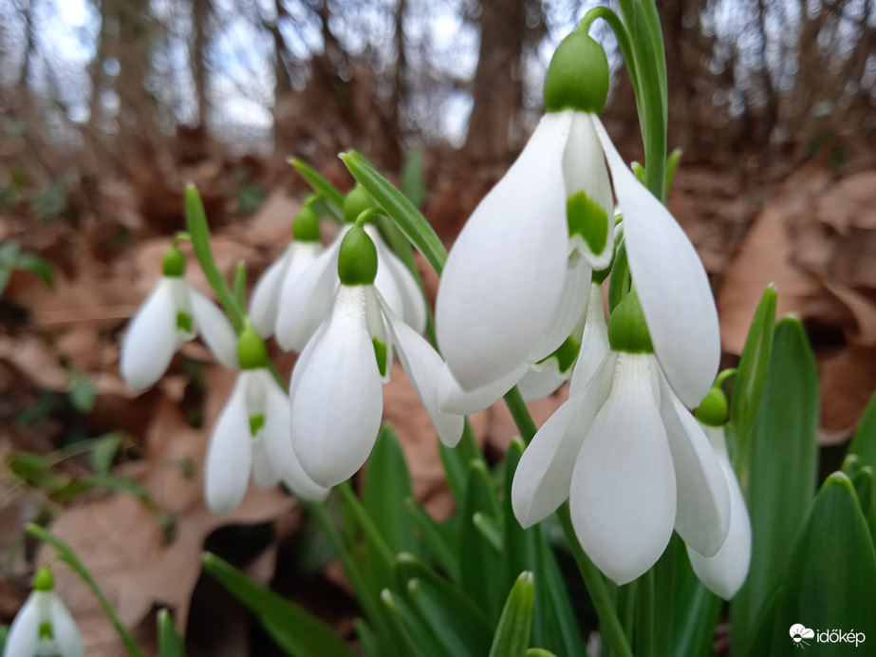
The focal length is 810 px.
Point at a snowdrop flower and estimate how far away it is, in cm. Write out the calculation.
Location: (561, 226)
Edge pixels: (561, 343), (567, 38)
Apparent size = sqrt((567 - 561)^2 + (343 - 38)^2) = 305 px
True size ≈ 2.4 cm
Distance from the camera = focal length * true size / apparent size = 810 * 2.4 / 305 = 6.4 cm
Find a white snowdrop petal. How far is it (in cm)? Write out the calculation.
Location: (668, 287)
Edge pixels: (597, 119), (705, 395)
Apparent size = sqrt((705 - 597)^2 + (395 - 119)^2) = 296 px
True size ≈ 2.3 cm
Distance from the camera = focal length * true size / apparent size = 810 * 2.3 / 296 = 6.3 cm
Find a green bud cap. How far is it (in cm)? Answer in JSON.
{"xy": [577, 76], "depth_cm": 6.8}
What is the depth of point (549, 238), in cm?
6.3
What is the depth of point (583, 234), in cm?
7.0
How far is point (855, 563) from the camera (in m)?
0.10
